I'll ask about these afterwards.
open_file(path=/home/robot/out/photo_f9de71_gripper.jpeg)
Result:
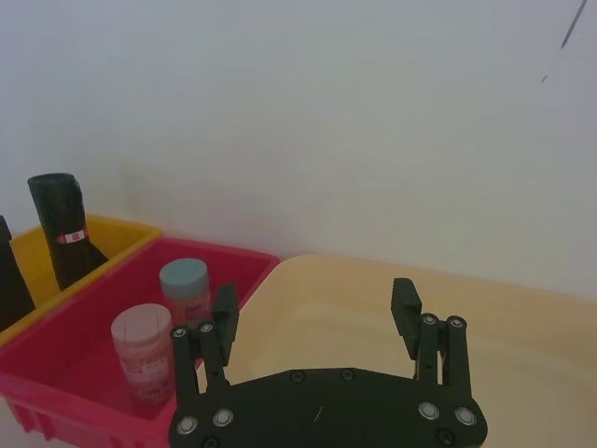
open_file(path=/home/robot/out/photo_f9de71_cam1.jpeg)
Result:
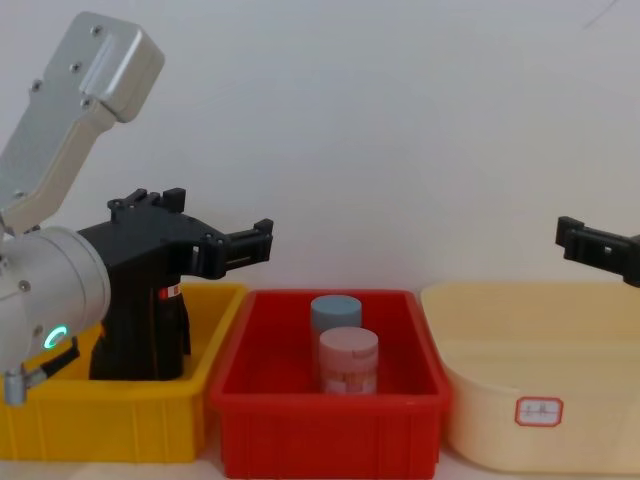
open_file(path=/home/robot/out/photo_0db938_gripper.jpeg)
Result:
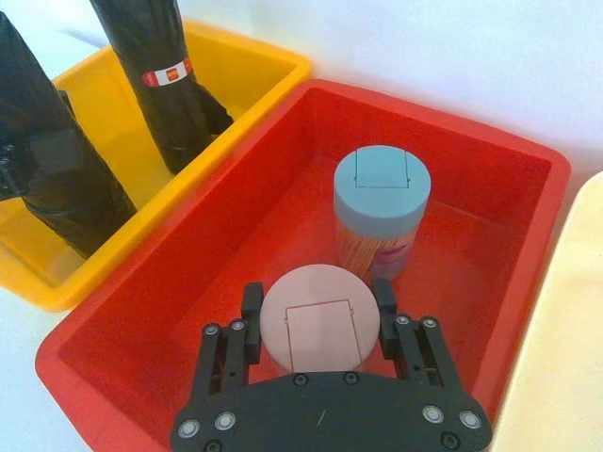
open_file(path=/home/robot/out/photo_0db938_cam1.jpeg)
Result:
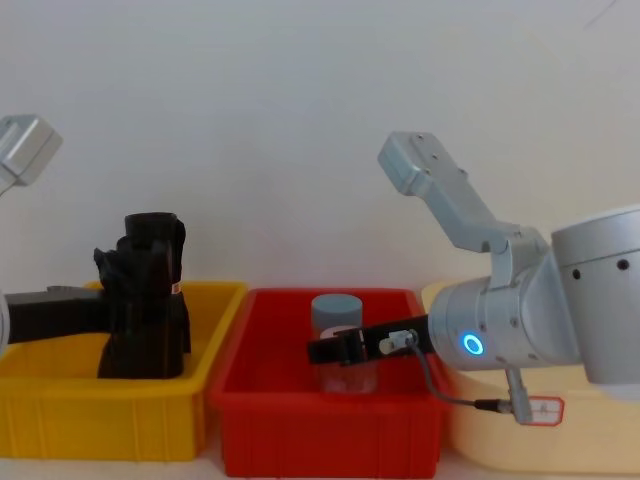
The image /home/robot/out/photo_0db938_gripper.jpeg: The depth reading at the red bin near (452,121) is 23.2cm.
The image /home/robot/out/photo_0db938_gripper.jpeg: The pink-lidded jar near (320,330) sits 14.7cm from the camera.
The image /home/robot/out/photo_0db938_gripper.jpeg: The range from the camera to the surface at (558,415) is 19.7cm.
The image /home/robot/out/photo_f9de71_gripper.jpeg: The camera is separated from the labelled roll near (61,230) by 42.5cm.
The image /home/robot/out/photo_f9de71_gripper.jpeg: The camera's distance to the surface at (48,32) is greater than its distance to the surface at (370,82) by 9.9cm.
